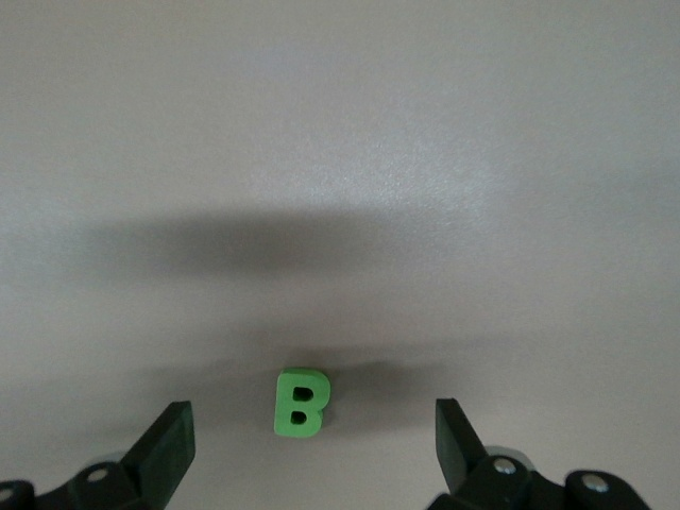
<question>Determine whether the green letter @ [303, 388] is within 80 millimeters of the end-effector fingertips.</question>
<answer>yes</answer>
